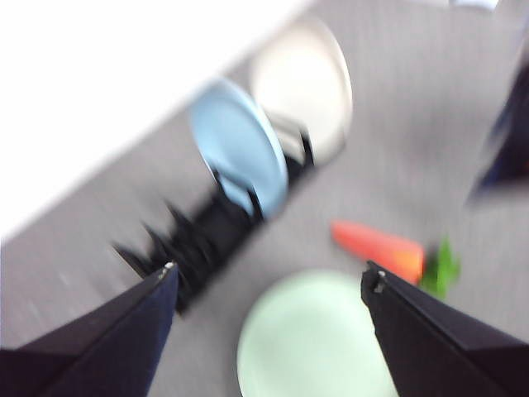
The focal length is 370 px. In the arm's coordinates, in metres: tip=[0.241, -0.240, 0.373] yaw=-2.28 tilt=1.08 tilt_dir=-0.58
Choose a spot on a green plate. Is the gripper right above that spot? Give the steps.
Green plate: at (313, 339)
Where the gripper would land: below the image
Error right in the image ≈ -0.036 m
Error up in the image ≈ 0.108 m
Image right, in the arm's axes = (cos(yaw), sin(yaw)) = (cos(-2.28), sin(-2.28)) = (-0.651, -0.759)
Image up, in the arm's axes = (-sin(yaw), cos(yaw)) = (0.759, -0.651)
Move = error right × image right + error up × image up = -0.036 × (-0.651, -0.759) + 0.108 × (0.759, -0.651) = (0.105, -0.043) m
Goal = tip + move = (0.241, -0.240) + (0.105, -0.043) = (0.346, -0.283) m
Length of the move = √(0.105² + (-0.043)²) = 0.113 m
Lined up (within 0.02 m)? 0.113 ≥ 0.02, so no
